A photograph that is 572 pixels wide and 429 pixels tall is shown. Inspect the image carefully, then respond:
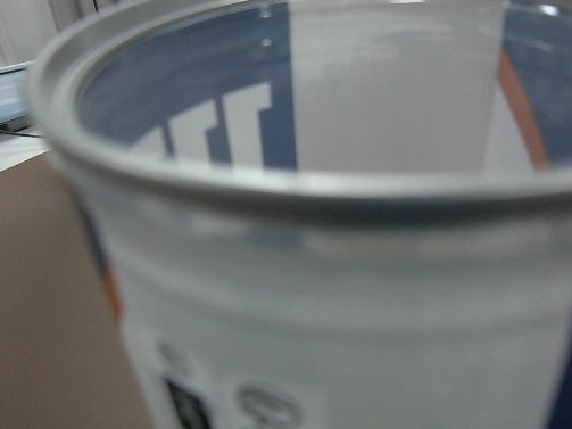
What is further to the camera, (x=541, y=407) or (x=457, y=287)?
(x=541, y=407)

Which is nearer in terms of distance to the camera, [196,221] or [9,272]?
[196,221]

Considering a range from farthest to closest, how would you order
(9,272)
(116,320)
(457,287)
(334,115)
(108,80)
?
(9,272), (116,320), (334,115), (108,80), (457,287)

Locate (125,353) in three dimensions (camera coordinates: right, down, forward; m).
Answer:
(-0.089, 0.077, 0.302)

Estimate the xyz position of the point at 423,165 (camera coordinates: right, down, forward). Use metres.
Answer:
(0.048, -0.017, 0.180)

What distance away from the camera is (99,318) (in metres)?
0.326

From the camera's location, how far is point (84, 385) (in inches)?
11.26

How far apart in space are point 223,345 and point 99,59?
8.2 centimetres

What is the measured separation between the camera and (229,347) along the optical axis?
0.090 metres

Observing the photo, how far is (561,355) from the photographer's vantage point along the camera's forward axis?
10.4 cm

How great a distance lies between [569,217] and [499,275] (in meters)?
0.015

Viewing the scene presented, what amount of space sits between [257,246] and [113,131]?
0.230 feet

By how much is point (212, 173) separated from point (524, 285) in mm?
53

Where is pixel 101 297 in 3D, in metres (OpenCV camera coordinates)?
(-0.116, 0.052, 0.340)

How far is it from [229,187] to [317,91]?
0.101 m

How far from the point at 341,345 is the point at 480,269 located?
2.5 cm

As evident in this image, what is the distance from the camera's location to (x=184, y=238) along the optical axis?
85mm

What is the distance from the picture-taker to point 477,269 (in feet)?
0.265

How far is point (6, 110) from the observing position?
2.584ft

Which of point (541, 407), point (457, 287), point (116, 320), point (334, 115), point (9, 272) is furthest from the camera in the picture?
point (9, 272)

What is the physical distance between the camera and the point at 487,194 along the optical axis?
0.076 meters

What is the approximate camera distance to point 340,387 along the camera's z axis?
87 millimetres

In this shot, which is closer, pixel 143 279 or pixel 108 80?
pixel 143 279
